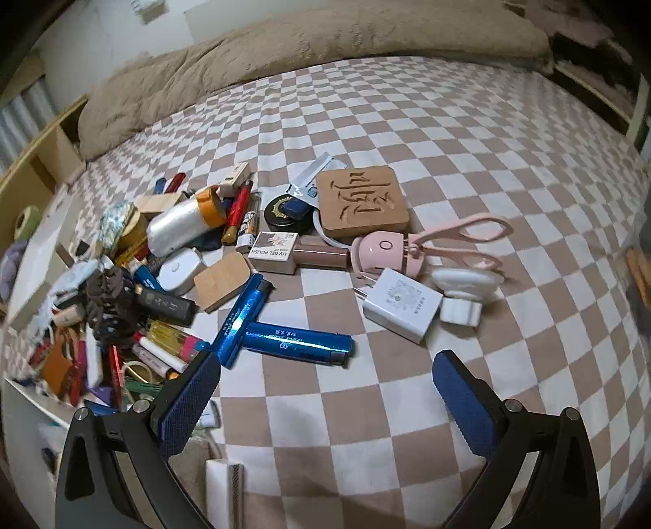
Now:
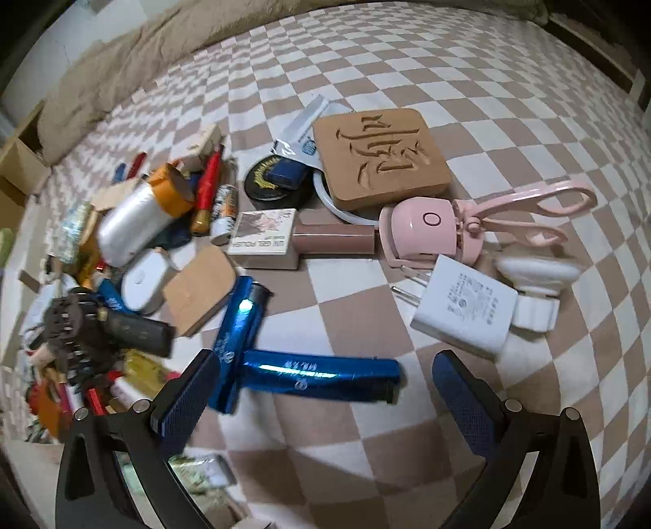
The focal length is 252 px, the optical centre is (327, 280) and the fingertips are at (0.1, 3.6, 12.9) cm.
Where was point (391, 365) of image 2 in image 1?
[346, 340]
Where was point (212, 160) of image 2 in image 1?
[243, 191]
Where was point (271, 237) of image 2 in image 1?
[279, 249]
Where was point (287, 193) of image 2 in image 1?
[293, 222]
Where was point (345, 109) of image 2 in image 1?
[342, 165]
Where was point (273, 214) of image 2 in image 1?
[282, 235]
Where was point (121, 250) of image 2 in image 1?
[164, 244]
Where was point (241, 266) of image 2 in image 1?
[255, 269]
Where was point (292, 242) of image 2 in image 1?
[292, 255]
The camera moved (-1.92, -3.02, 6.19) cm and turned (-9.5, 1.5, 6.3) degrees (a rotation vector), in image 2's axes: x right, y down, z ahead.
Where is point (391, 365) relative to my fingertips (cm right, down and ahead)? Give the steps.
Same point in image 1: (346, 340)
Lens distortion: small
With the camera's turn undone = (346, 340) rotated by (9.5, -1.5, -6.3) degrees = (343, 295)
Disparity in y = 295 - 365 = -70 px
Pixels from centre = 295 - 280 = 15 px
Depth = (focal length * move down - pixels from centre * move ahead) / disparity = (252 * (-3.02) - 15 * 6.19) / (-70) = (-761.04 - 92.85) / (-70) = -853.89 / (-70) = 12.2 cm
Right of the camera ~ 3.3 cm
Down from the camera ~ 4.4 cm
From the fingertips = (right, down, depth) - fingertips = (3.3, 4.4, 12.2) - (0.1, 3.6, 12.9) = (3.2, 0.8, -0.7) cm
Between the fingers? maybe
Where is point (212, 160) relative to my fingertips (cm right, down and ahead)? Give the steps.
Same point in image 1: (243, 191)
Lens distortion: too large to triangulate
Depth by eye ~ 17.2 cm
Right of the camera ~ -9.3 cm
Down from the camera ~ -9.7 cm
From the fingertips = (right, down, depth) - fingertips = (-9.3, -9.7, 17.2) - (0.1, 3.6, 12.9) = (-9.4, -13.3, 4.3) cm
Between the fingers? no
